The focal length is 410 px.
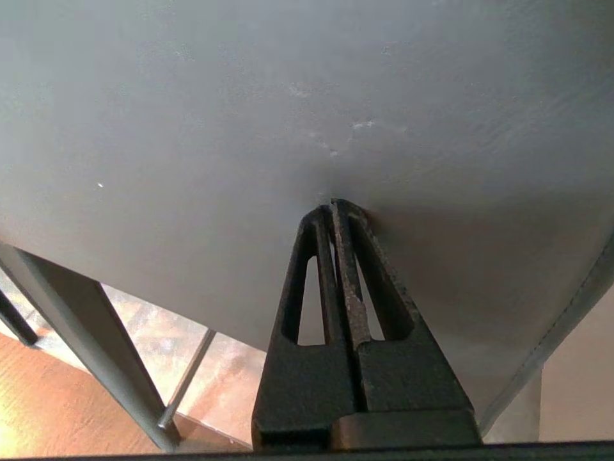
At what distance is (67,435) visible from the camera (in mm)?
699

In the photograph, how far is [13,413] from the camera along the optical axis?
2.381 ft

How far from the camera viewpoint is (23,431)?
0.704m

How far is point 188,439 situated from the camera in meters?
0.694

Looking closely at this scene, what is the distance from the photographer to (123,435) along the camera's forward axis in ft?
2.285

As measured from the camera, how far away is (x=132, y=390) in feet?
1.762

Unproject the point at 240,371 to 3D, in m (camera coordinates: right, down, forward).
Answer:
(-0.122, 0.261, 0.764)

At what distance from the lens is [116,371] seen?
49.8 cm

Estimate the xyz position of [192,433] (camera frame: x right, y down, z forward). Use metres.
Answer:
(-0.195, 0.346, 0.700)

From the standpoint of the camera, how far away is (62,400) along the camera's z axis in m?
0.738

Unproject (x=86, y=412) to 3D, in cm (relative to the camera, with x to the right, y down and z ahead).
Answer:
(-39.0, 32.3, 72.4)

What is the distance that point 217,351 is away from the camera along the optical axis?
0.794 meters

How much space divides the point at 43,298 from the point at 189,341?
1.501 feet
